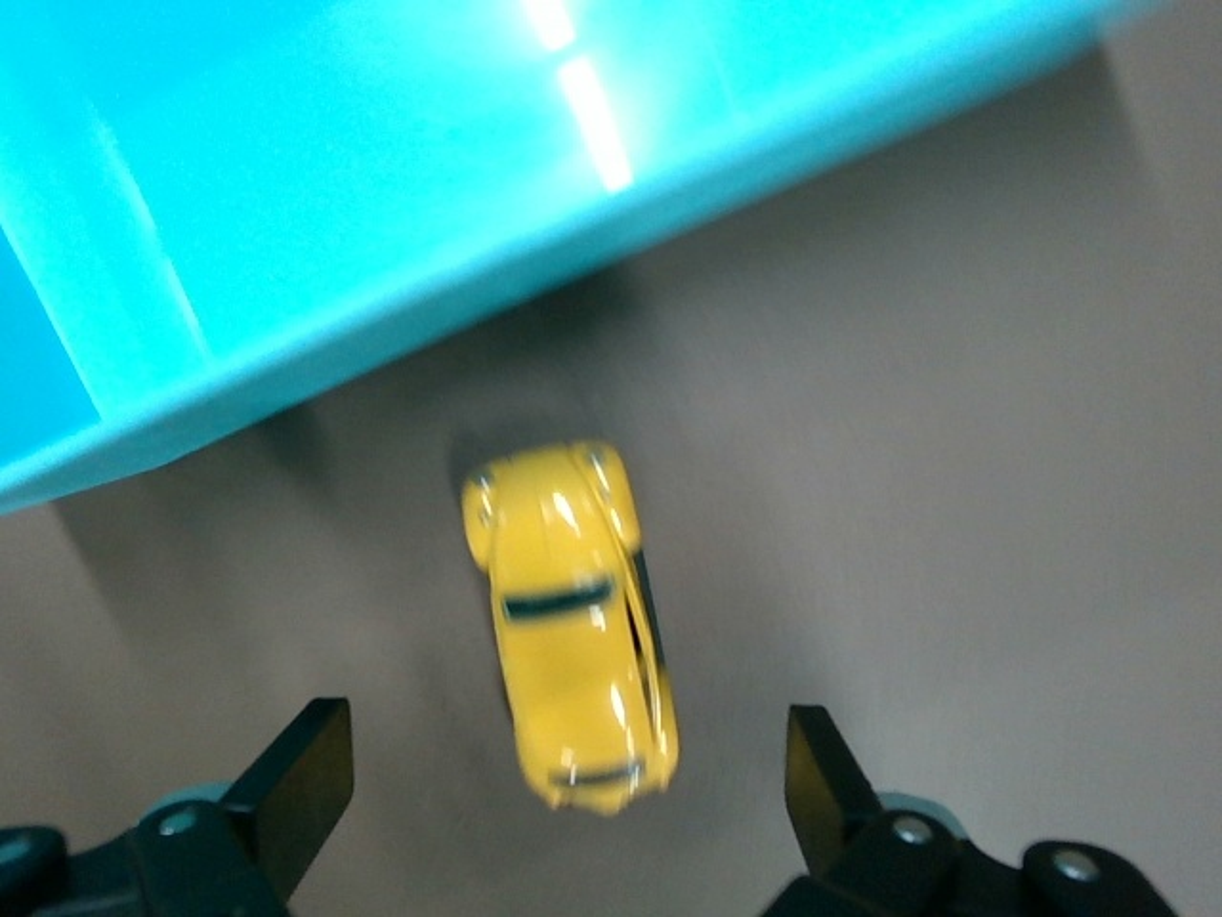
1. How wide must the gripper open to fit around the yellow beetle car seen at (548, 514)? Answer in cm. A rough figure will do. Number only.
4
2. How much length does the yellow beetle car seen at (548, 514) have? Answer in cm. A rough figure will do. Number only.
10
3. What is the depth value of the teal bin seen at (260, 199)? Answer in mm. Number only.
214
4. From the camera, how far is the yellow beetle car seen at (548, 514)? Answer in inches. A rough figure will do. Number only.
7
